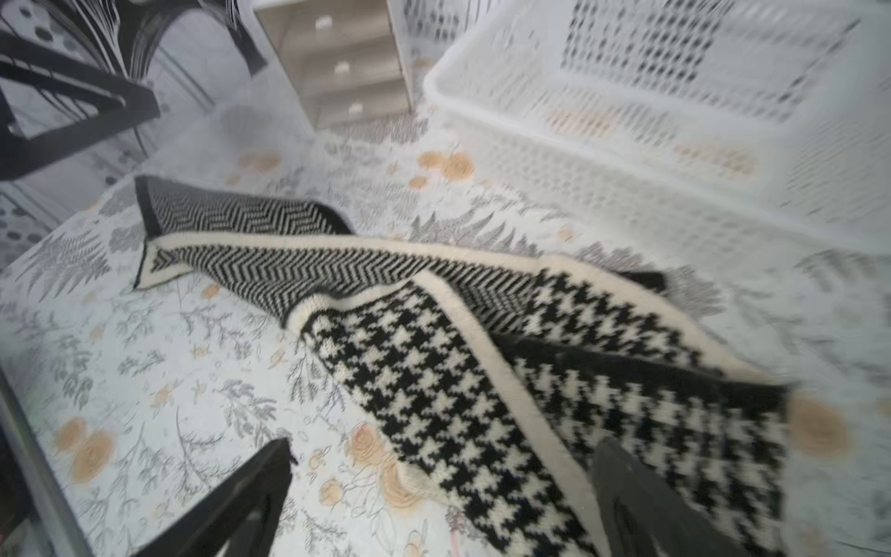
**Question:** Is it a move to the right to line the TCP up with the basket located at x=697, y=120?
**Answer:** Yes.

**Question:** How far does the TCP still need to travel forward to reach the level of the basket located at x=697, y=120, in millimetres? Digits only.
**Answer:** 334

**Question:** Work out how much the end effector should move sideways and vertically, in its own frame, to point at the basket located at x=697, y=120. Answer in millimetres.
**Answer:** right 290, then up 79

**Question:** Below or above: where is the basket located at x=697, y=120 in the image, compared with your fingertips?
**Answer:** Above.

